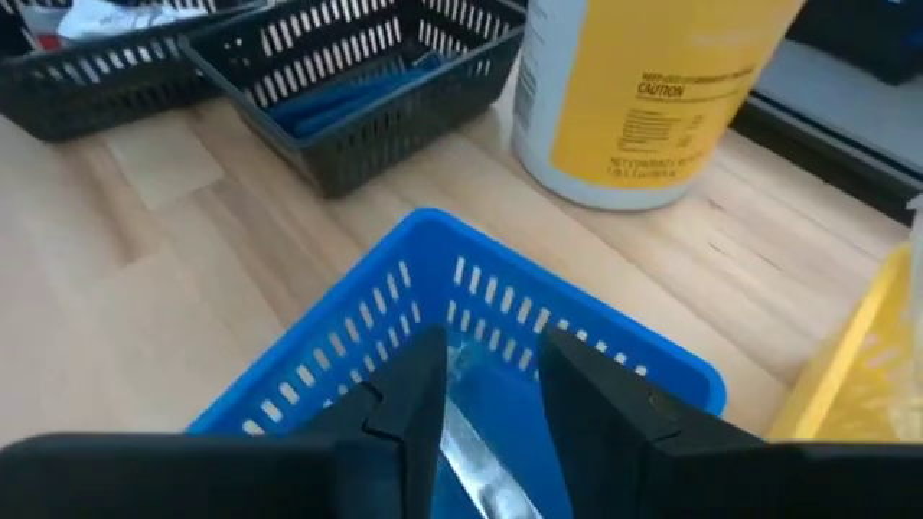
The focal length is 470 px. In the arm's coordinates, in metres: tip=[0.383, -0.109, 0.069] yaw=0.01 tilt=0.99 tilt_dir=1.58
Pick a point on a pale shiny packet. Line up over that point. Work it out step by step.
Pale shiny packet: pixel (476, 462)
Spot straight below the gripper: (486, 437)
Gap right in the image ≈ -0.004 m
Gap up in the image ≈ -0.011 m
Image right, in the arm's axes = (cos(yaw), sin(yaw)) = (cos(0.01), sin(0.01)) = (1.000, 0.010)
Image up, in the arm's axes = (-sin(yaw), cos(yaw)) = (-0.010, 1.000)
Move = gap right × image right + gap up × image up = -0.004 × (1.000, 0.010) + (-0.011) × (-0.010, 1.000) = (-0.004, -0.011) m
Goal = tip + move = (0.383, -0.109) + (-0.004, -0.011) = (0.379, -0.120) m
Distance to move = √((-0.004)² + (-0.011)²) = 0.012 m
Lined up before moving (within 0.02 m)? 0.012 < 0.02, so yes
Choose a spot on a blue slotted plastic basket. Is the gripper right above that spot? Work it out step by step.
Blue slotted plastic basket: pixel (431, 235)
Spot straight below the gripper: (486, 437)
Gap right in the image ≈ -0.019 m
Gap up in the image ≈ 0.056 m
Image right, in the arm's axes = (cos(yaw), sin(yaw)) = (cos(0.01), sin(0.01)) = (1.000, 0.010)
Image up, in the arm's axes = (-sin(yaw), cos(yaw)) = (-0.010, 1.000)
Move = gap right × image right + gap up × image up = -0.019 × (1.000, 0.010) + 0.056 × (-0.010, 1.000) = (-0.020, 0.056) m
Goal = tip + move = (0.383, -0.109) + (-0.020, 0.056) = (0.363, -0.053) m
Distance to move = √((-0.020)² + 0.056²) = 0.059 m
Lined up (within 0.02 m)? 0.059 ≥ 0.02, so no
